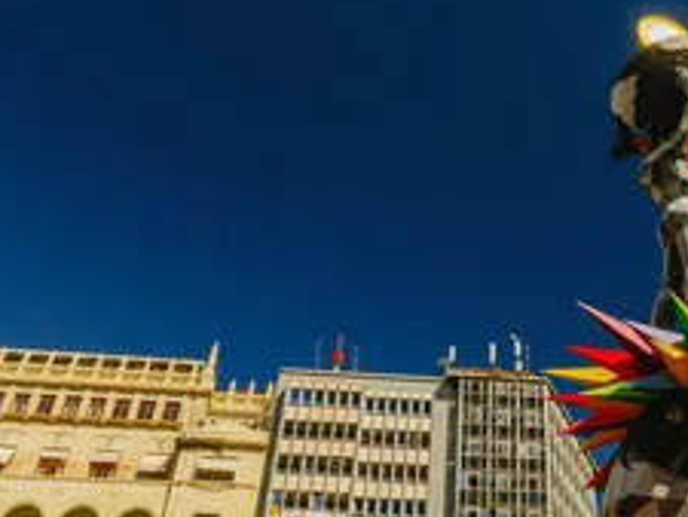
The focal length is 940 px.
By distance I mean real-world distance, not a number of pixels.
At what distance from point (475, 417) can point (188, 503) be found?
18.2 metres

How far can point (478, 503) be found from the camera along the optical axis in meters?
57.0

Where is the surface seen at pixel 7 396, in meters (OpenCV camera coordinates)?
(-17.46, 7.04, 56.52)

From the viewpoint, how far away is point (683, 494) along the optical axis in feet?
41.4

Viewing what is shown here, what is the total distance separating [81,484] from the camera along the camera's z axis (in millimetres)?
51455

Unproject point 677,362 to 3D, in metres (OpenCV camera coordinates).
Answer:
(4.59, 1.46, 12.65)

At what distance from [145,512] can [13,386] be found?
1149 cm

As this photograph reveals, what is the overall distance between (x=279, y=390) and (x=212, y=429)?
859 cm

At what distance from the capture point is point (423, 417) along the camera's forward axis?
60767 mm

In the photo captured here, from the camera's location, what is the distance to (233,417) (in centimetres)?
6103

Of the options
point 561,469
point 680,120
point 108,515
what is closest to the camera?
point 680,120

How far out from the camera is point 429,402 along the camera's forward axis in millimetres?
61242

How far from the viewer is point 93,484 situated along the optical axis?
51.4 metres

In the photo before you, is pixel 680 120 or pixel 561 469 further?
pixel 561 469

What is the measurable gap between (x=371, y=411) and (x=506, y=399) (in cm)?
842

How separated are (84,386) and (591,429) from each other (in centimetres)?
4664

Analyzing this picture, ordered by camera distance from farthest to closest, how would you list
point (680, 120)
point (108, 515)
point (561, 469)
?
point (561, 469) → point (108, 515) → point (680, 120)

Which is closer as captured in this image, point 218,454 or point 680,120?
point 680,120

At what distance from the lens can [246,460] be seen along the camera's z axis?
52888 mm

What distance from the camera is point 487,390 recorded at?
60748 mm

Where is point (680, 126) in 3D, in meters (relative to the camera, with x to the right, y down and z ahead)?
(5.85, -2.23, 15.55)

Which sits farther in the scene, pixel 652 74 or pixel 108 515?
pixel 108 515

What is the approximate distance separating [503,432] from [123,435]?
21.7 meters
